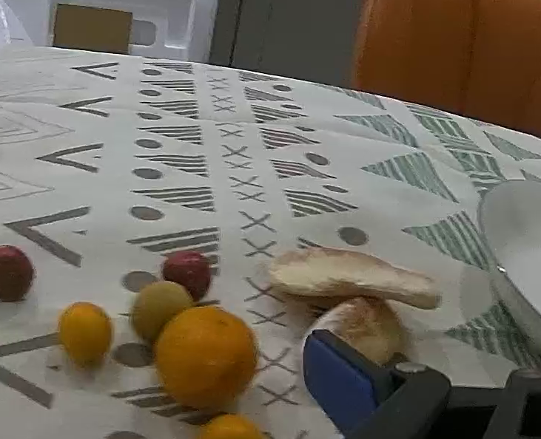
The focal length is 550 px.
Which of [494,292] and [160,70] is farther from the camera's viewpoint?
[160,70]

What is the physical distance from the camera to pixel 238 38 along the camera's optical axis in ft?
5.596

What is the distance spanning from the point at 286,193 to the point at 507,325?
163 mm

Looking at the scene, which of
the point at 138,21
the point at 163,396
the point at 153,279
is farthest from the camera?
the point at 138,21

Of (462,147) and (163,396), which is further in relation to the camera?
(462,147)

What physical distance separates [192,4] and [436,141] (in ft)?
4.333

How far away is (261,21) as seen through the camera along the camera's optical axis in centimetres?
168.0

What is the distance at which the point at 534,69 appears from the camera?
84.1 cm

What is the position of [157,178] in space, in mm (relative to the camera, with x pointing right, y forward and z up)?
(-71, 339, 26)

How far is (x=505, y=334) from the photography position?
0.970 ft

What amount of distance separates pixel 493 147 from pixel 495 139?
28 mm

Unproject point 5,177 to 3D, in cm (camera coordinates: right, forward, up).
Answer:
(-16.1, 30.8, 2.6)

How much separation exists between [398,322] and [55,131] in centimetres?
26.5

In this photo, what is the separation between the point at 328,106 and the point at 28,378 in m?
0.385

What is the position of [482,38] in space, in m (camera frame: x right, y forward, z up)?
(0.362, 0.828, 0.288)

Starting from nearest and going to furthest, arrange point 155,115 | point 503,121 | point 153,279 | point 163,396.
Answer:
point 163,396
point 153,279
point 155,115
point 503,121

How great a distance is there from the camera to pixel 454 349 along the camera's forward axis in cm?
27.9

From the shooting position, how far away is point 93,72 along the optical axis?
470 mm

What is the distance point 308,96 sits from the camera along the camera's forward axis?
1.716 ft

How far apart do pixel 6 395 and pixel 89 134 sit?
0.738 ft

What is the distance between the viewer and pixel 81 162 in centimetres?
33.8

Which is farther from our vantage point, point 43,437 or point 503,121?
point 503,121

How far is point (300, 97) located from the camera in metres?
0.514
